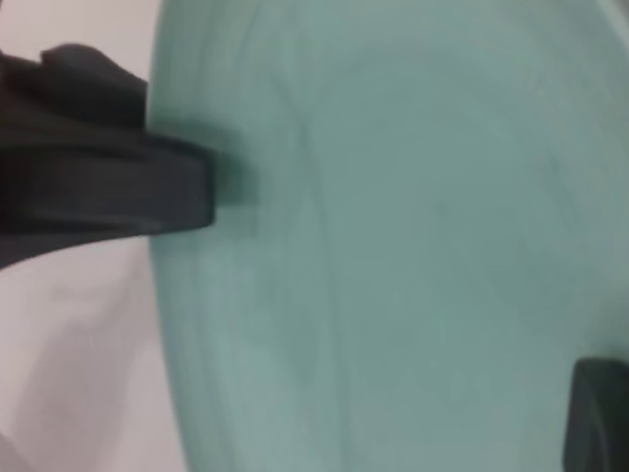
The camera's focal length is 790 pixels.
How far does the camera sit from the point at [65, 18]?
about 0.662 metres
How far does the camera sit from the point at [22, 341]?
about 0.618 metres
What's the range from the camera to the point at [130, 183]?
about 0.224 metres
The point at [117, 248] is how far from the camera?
about 0.553 metres
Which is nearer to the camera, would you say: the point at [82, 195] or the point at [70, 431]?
the point at [82, 195]
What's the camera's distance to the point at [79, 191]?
about 0.223 metres
